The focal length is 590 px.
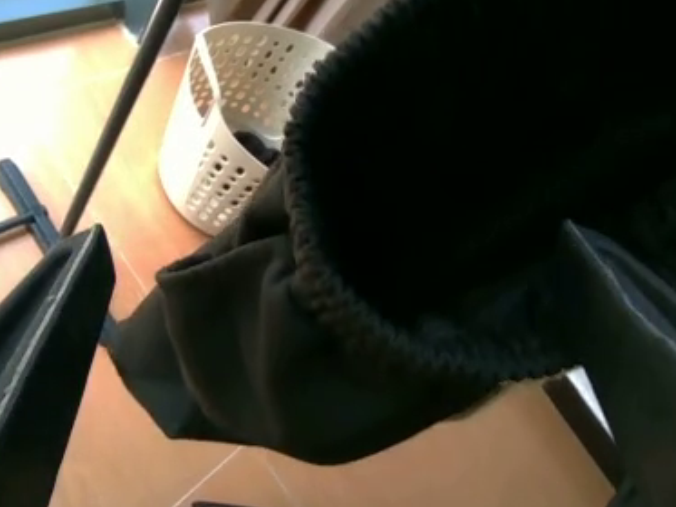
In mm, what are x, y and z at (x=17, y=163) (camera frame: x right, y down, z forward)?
(-600, -168, 1055)

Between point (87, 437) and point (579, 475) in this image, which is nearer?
point (87, 437)

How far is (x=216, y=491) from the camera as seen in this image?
102.8cm

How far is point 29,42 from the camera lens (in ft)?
3.844

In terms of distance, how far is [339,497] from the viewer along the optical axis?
114.8cm

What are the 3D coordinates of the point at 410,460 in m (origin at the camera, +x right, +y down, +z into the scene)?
(0.155, 0.451, 1.280)

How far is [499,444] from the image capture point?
1.461 m

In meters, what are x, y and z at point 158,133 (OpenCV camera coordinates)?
(-0.395, -0.265, 1.271)

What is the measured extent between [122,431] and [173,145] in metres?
0.545

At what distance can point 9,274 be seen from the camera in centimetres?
96.8

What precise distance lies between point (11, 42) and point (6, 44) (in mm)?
15

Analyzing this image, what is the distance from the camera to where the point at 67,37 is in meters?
1.230

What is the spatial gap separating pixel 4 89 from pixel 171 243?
437 millimetres

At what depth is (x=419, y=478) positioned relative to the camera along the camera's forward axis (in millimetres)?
1275

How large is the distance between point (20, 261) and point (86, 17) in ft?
1.986

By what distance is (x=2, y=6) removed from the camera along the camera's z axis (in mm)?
1126

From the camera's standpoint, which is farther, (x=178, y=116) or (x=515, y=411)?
(x=515, y=411)

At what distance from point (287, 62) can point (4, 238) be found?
2.137 feet

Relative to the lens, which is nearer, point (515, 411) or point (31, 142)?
point (31, 142)

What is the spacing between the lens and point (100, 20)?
1.306 m

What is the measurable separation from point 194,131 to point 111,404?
50.2 centimetres
